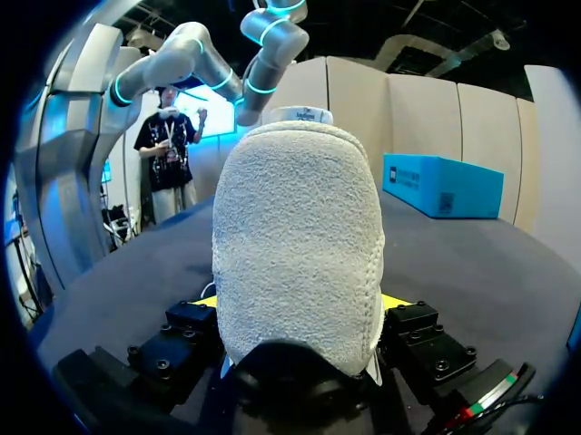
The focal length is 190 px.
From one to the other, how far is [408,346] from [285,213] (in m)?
0.071

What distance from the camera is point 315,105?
147.1 cm

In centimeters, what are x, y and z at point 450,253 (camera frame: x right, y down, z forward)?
(21.9, 4.5, 22.0)

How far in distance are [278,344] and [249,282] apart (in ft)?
0.078

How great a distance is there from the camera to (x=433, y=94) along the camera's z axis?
1279 mm

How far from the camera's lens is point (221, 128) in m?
1.716

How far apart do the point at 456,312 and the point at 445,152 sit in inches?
79.94

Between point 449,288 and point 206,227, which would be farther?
point 206,227

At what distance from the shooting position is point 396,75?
1393 mm

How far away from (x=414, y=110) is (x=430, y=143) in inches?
15.14

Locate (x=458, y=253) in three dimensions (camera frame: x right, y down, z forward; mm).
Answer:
(236, 46, 216)

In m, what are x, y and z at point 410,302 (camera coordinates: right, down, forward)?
(0.100, 0.074, 0.147)

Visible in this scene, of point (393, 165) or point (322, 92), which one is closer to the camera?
point (393, 165)

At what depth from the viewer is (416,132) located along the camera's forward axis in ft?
5.040

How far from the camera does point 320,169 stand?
0.211ft

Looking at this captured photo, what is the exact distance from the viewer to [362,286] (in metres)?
0.061

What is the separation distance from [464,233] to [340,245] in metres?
0.376

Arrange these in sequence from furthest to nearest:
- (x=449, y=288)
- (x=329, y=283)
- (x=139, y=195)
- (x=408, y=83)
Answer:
(x=139, y=195) > (x=408, y=83) > (x=449, y=288) > (x=329, y=283)

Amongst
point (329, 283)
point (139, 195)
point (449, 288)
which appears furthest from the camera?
point (139, 195)

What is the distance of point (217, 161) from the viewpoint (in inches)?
73.23

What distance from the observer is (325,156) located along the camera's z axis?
0.065m

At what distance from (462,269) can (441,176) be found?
243mm

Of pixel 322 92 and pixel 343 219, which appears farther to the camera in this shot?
pixel 322 92
